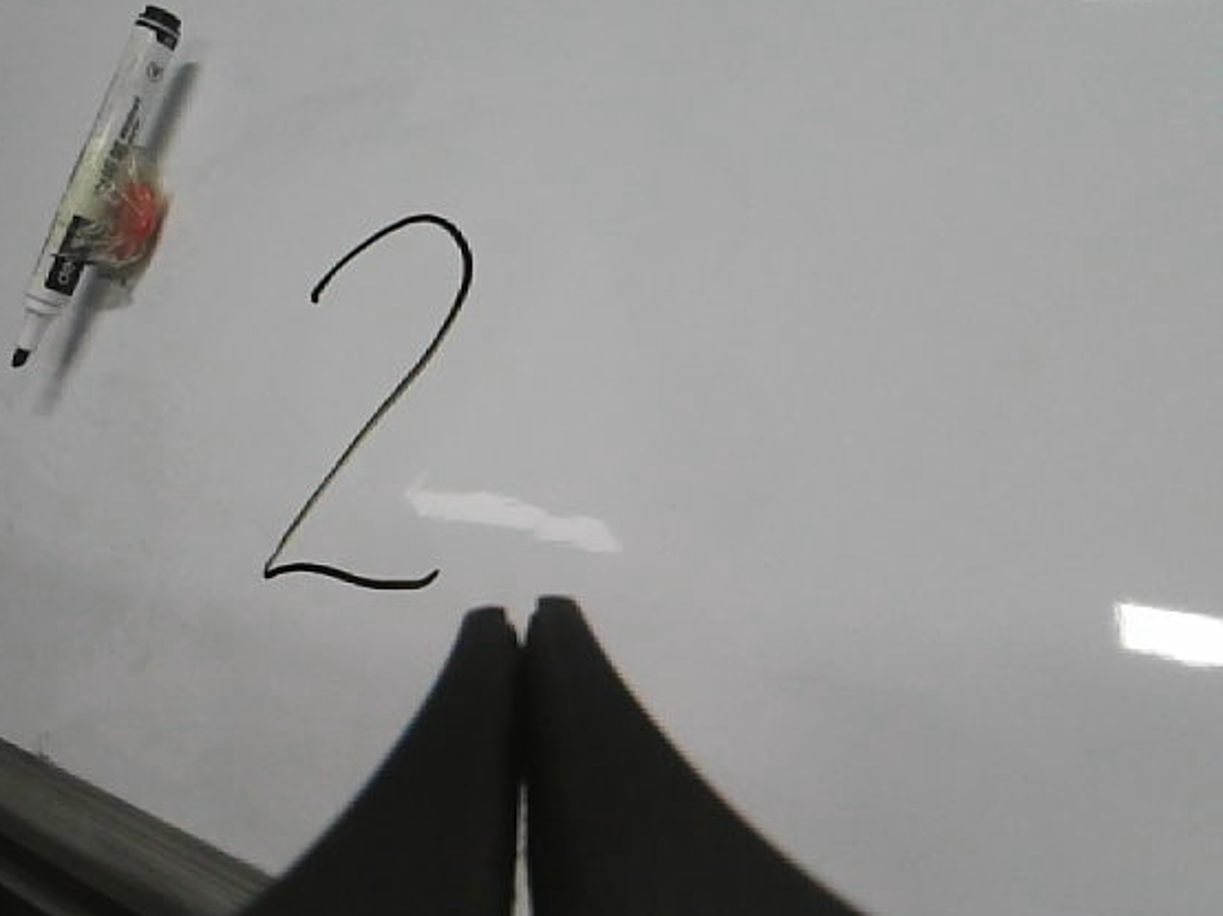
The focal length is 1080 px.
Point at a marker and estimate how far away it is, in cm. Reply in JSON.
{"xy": [151, 43], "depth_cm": 39.0}
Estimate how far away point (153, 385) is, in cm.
38.3
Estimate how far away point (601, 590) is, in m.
0.271
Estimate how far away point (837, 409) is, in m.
0.249
